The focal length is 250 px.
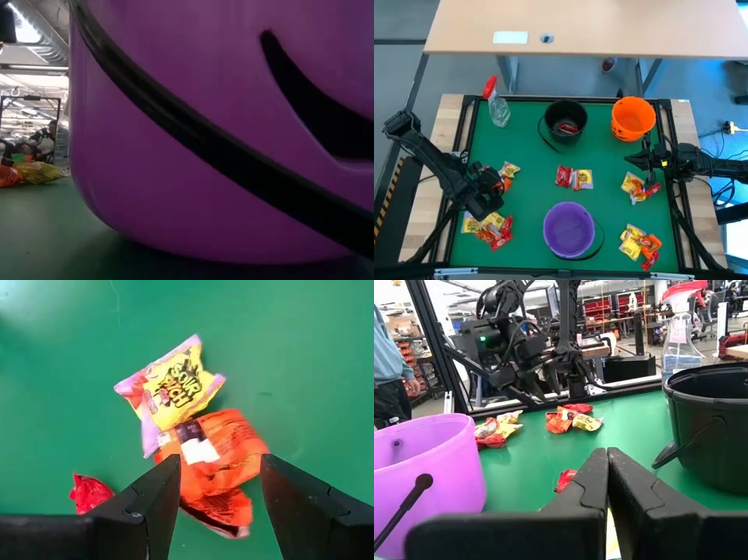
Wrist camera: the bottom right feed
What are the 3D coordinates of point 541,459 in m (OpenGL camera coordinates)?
(-0.036, -0.074, -0.485)

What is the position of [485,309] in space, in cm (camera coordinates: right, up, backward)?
(-16.3, 24.1, -55.9)

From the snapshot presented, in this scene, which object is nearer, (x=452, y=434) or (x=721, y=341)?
(x=452, y=434)

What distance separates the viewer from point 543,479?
41.9cm

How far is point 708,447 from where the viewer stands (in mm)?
287

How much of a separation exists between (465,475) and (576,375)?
487 mm

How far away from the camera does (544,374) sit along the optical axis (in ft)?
1.960

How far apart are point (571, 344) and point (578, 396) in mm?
154

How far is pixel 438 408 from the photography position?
4068mm

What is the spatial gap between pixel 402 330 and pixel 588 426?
5342 mm

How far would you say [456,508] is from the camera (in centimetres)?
30.9

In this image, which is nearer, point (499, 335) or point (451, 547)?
point (451, 547)

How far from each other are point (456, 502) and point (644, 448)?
0.309 meters

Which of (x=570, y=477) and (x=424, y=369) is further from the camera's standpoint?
(x=424, y=369)

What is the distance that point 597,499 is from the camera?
0.207 feet

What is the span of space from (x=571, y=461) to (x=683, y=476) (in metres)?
0.188

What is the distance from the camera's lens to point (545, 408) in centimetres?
76.2

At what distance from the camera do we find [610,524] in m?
0.293

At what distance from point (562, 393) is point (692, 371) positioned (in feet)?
1.532

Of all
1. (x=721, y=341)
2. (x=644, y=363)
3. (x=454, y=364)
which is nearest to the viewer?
(x=454, y=364)

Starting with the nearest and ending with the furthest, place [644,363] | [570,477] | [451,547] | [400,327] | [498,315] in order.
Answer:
[451,547] → [570,477] → [498,315] → [644,363] → [400,327]

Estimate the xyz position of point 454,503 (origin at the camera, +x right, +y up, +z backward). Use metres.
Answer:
(-0.124, -0.098, -0.305)

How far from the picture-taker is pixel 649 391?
73.6cm
